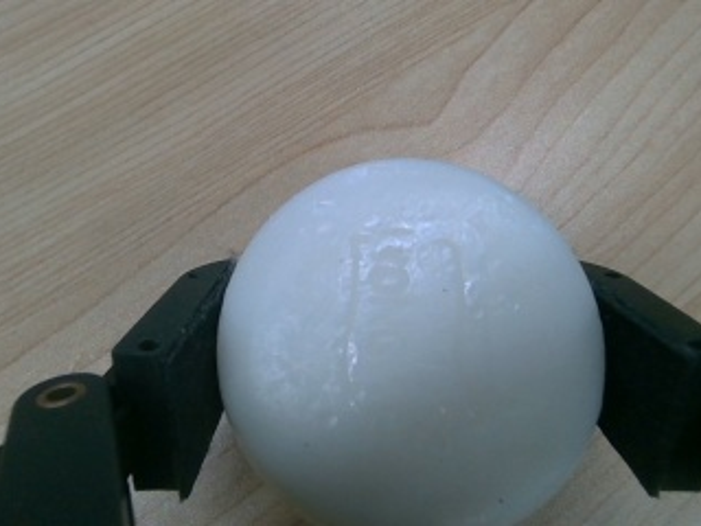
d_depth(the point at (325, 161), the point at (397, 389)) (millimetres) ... 55
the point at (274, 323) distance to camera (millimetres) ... 71
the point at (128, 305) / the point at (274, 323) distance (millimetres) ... 58
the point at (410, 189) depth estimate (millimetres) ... 78
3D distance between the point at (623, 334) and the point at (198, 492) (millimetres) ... 89
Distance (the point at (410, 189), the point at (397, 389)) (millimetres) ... 32
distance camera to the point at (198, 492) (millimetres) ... 102
